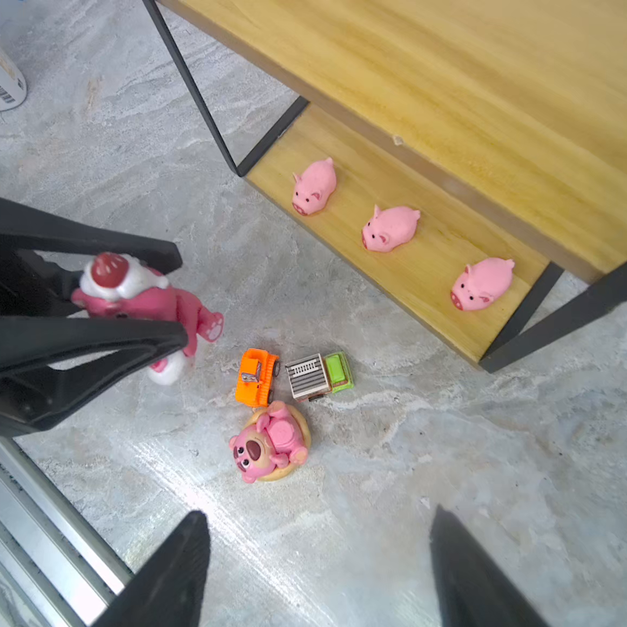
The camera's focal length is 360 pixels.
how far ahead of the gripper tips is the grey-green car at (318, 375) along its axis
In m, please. 0.170
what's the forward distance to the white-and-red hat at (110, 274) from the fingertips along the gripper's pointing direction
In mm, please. 70
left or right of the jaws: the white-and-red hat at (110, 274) left
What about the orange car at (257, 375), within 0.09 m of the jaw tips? no
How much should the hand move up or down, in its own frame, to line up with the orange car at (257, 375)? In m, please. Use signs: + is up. -0.078
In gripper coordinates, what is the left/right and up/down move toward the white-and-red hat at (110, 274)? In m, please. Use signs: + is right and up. (-0.077, 0.041)
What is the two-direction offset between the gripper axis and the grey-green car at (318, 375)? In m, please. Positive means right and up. (0.002, -0.071)
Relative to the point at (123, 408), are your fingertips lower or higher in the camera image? lower
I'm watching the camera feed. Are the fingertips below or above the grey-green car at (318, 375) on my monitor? below
